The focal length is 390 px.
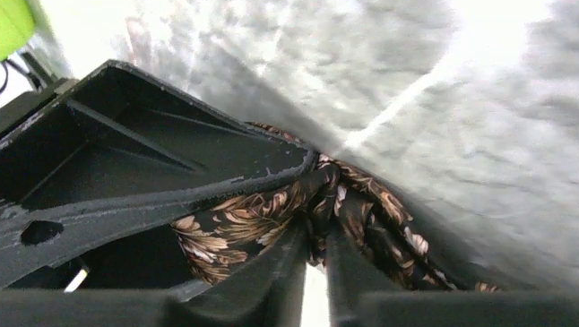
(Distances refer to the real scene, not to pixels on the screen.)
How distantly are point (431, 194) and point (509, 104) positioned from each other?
37 millimetres

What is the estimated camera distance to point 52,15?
34.9 centimetres

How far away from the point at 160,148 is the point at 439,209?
90mm

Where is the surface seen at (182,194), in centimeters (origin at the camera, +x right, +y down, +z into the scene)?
(-3.2, 1.0, 12.1)

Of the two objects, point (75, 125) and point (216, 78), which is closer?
point (75, 125)

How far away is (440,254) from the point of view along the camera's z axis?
115 millimetres

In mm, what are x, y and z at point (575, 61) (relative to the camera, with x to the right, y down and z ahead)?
(49, -18, 62)

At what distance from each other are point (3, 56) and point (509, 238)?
1.539 feet

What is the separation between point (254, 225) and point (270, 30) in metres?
0.063

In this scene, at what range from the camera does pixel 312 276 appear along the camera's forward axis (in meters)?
0.207

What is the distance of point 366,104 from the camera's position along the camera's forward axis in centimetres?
10.8

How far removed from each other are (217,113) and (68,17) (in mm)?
236

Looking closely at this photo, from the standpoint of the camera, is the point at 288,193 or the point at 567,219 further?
the point at 288,193

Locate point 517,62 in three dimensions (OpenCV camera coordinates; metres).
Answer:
(0.043, -0.019, 0.070)

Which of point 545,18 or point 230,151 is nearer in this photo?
point 545,18

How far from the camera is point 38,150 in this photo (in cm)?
12.8

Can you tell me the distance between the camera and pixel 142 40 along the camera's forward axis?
21.7 centimetres

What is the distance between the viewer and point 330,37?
106mm

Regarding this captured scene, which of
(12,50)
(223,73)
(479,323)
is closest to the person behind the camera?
(479,323)

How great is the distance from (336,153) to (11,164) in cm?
9.7

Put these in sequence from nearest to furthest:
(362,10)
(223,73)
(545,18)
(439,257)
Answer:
(545,18) < (362,10) < (439,257) < (223,73)

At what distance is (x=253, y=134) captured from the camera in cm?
13.9

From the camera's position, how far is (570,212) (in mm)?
75
